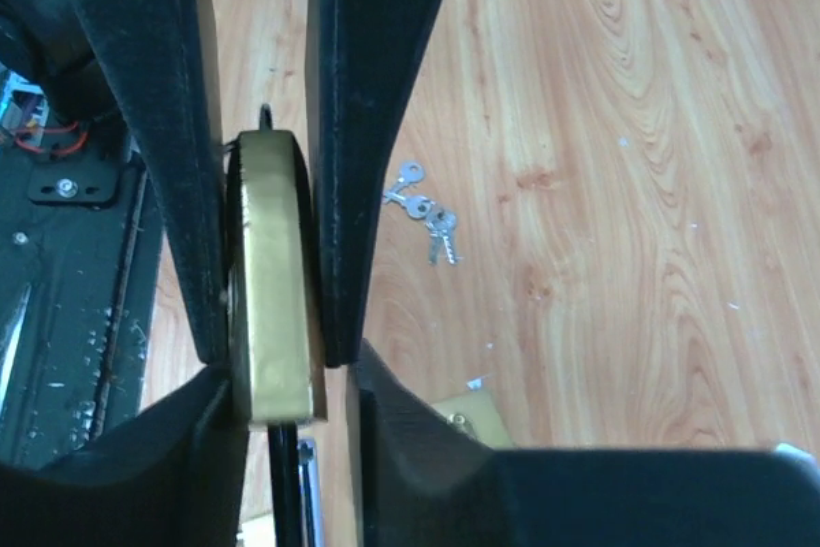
* **the key seen at (413,171) left-right relation to gripper:** right
* **remaining end effector advance to the key seen at (413,171):** 275 millimeters
